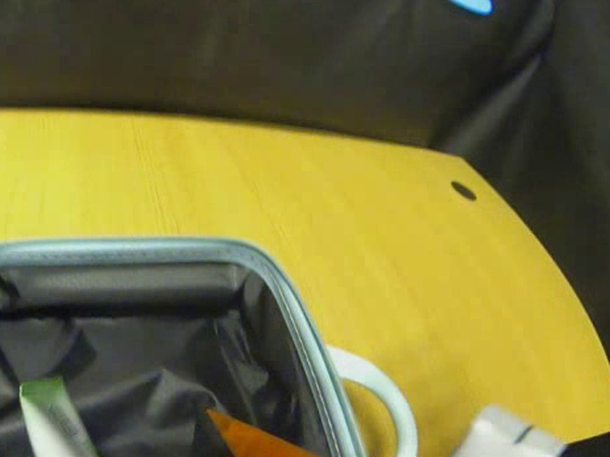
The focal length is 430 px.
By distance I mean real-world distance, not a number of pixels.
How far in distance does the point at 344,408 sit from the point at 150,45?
49.2 cm

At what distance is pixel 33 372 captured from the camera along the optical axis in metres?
0.213

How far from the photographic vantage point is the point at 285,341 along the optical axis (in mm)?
270

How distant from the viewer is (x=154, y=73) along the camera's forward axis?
502 millimetres

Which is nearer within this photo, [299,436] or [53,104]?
[299,436]

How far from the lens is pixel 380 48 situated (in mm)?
612

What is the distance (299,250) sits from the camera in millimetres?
451

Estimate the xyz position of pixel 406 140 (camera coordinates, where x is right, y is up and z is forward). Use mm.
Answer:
(207, 180, 777)

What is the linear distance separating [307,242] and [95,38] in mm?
374

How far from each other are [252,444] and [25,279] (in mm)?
202

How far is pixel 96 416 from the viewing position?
21.3 centimetres

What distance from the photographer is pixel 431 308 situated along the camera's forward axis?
18.46 inches

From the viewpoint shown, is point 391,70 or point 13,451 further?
point 391,70

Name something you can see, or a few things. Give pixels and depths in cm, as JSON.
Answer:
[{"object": "table", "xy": [434, 271], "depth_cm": 53.0}, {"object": "suitcase", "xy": [104, 248], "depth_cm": 24.6}]

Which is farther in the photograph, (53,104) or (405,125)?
(405,125)

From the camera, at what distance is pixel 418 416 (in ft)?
1.120

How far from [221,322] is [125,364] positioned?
3.21 inches

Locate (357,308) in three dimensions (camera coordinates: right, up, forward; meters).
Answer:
(0.057, -0.086, 0.415)
